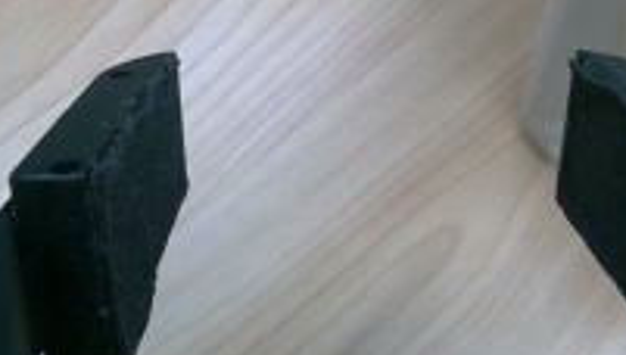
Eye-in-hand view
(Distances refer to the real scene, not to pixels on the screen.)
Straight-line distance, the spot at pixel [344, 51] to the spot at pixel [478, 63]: 4.0 centimeters.
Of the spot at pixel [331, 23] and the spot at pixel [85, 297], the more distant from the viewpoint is the spot at pixel [331, 23].
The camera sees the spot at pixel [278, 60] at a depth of 19.1 centimeters.
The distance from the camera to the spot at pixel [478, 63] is 19.9 centimeters.
